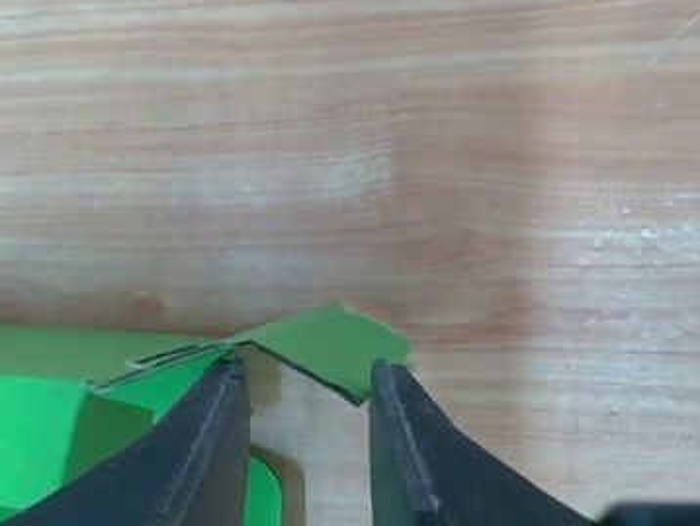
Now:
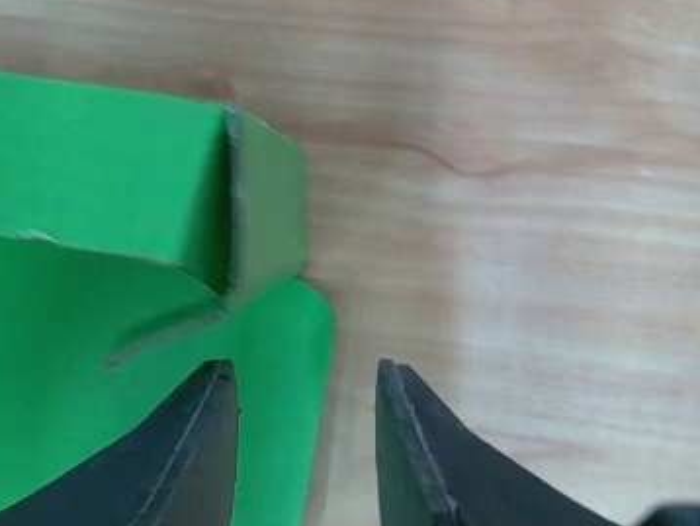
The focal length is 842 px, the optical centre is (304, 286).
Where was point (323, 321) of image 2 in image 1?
[253, 496]
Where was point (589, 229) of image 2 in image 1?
[475, 397]
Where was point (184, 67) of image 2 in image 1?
[123, 289]
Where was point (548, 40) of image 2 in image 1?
[415, 236]
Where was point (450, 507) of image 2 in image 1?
on the gripper
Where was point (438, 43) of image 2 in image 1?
[324, 249]
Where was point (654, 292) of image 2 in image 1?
[541, 449]
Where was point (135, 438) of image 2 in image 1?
on the gripper
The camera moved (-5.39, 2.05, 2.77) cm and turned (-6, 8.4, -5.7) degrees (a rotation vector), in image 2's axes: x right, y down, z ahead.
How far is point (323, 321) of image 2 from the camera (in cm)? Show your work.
Same point in image 1: (253, 496)
Lens distortion: small
Corrected for the turn = (253, 496) rotated by (6, -8.4, 5.7) degrees = (113, 396)
Disparity in x = 113 - 323 = -210 px
Pixels from centre = 113 - 304 = -191 px
Depth = (focal length * move right - pixels from centre * move ahead) / disparity = (842 * (-5.39) - (-191) * 2.77) / (-210) = (-4538.38 - (-529.07)) / (-210) = -4009.31 / (-210) = 19.1 cm
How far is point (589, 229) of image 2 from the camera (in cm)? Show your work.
Same point in image 1: (475, 397)
Lens distortion: small
Corrected for the turn = (475, 397) rotated by (6, -8.4, 5.7) degrees = (341, 317)
Disparity in x = 341 - 589 = -248 px
Pixels from centre = 341 - 304 = 37 px
Depth = (focal length * move right - pixels from centre * move ahead) / disparity = (842 * (-5.39) - 37 * 2.77) / (-248) = (-4538.38 - 102.49) / (-248) = -4640.87 / (-248) = 18.7 cm
